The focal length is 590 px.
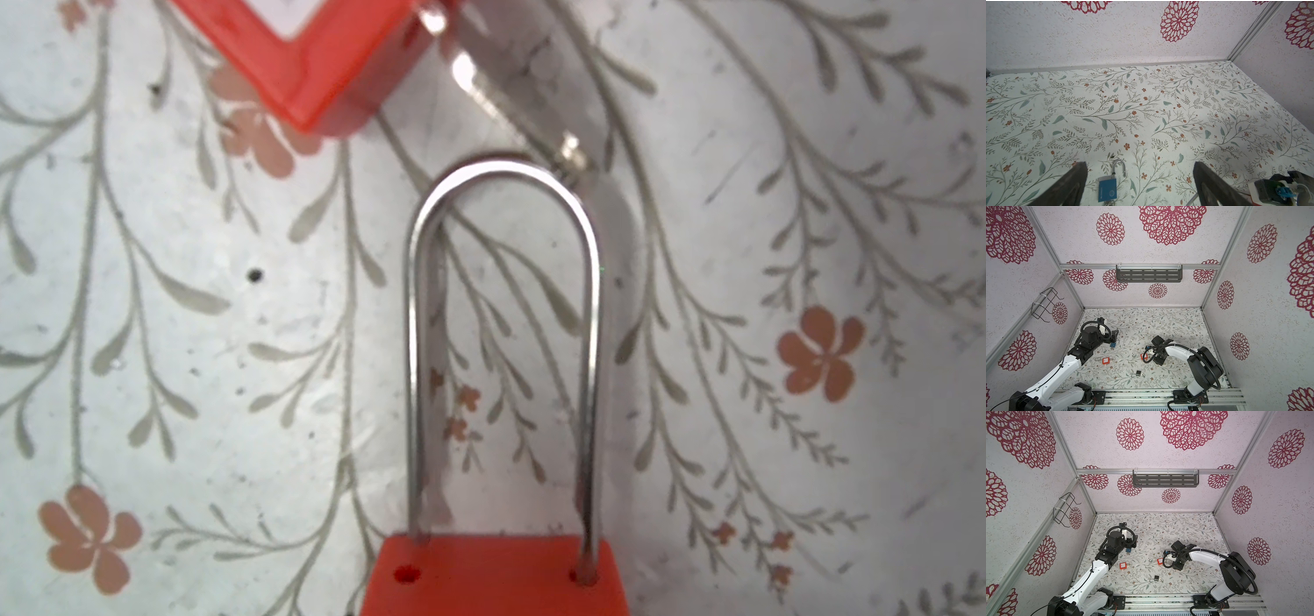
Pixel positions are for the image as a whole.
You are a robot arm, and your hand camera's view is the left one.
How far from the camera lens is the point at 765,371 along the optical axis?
91 mm

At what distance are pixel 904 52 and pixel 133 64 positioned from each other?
0.105 m

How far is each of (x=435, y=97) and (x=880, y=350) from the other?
76 mm

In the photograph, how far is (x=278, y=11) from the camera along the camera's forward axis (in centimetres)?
6.2

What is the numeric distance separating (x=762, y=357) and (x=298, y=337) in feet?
0.235

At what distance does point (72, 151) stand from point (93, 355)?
29 mm

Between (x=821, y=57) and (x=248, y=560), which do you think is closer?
(x=821, y=57)

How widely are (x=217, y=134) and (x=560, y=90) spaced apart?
0.158 ft

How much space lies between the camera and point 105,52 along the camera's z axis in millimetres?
82

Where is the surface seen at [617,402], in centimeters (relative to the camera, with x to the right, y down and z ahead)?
(2.0, 1.4, 9.3)

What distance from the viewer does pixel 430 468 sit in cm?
9.6

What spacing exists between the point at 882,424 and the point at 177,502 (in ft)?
0.380

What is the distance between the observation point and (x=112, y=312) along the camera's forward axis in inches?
3.59

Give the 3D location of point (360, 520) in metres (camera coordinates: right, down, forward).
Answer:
(-0.022, 0.034, 0.099)

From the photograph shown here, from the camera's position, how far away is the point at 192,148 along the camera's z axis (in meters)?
0.085

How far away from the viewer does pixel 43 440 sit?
0.097 meters

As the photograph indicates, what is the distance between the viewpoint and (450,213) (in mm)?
86

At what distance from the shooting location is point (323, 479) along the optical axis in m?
0.098

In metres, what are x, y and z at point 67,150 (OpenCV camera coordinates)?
(-0.060, -0.021, 0.085)
